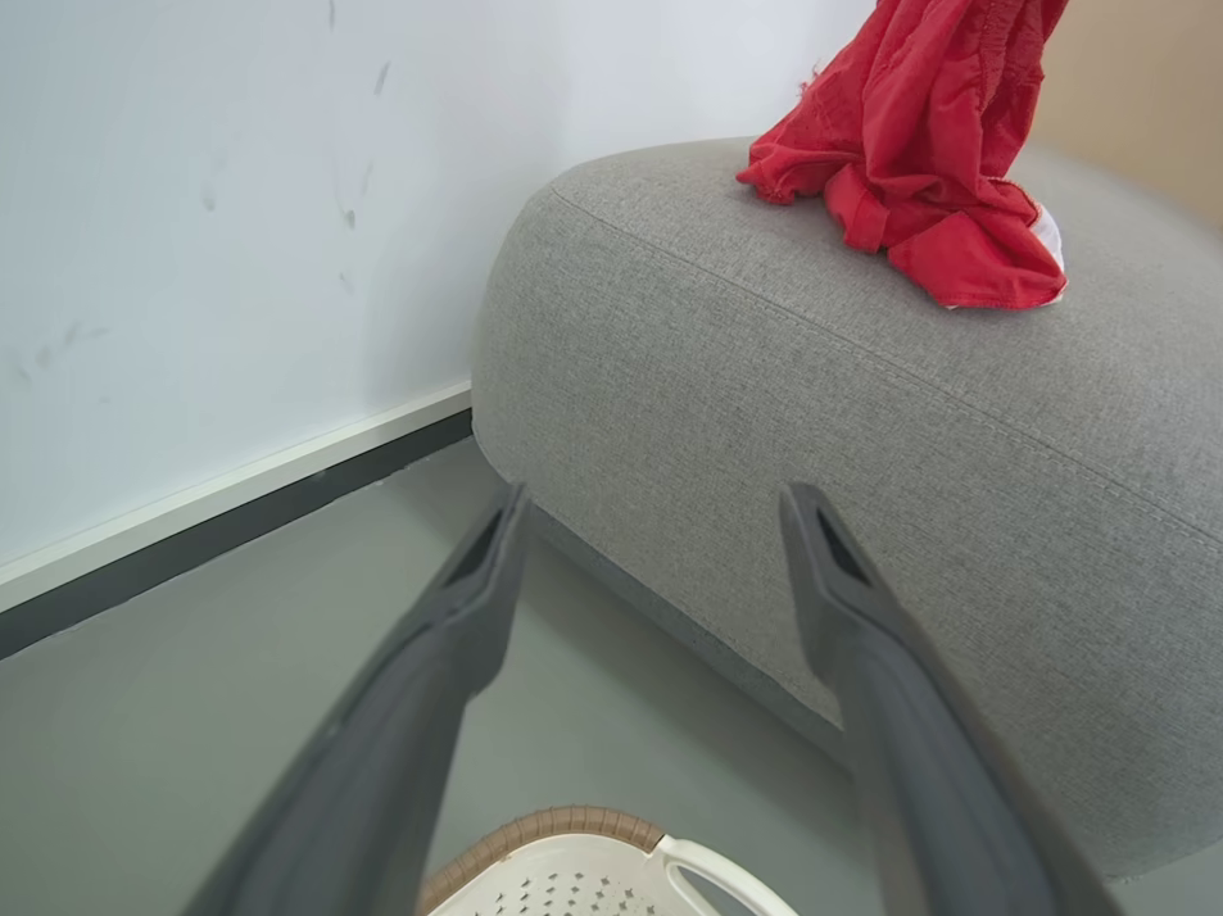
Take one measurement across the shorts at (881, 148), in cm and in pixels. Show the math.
Physical size ≈ 14.8 cm
Opposite edges: (751, 146), (1020, 151)
Size in pixels = √((1020 - 751)² + (151 - 146)²) = 269 px
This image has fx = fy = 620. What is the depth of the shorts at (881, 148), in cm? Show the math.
Distance = focal length · physical size / size in pixels = 620 · 14.8 / 269 = 34.1 cm
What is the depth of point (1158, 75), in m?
1.068
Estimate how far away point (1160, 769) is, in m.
0.288
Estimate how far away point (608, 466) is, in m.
0.406
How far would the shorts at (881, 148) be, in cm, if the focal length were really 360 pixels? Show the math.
Distance = focal length · physical size / size in pixels = 360 · 14.8 / 269 = 19.8 cm
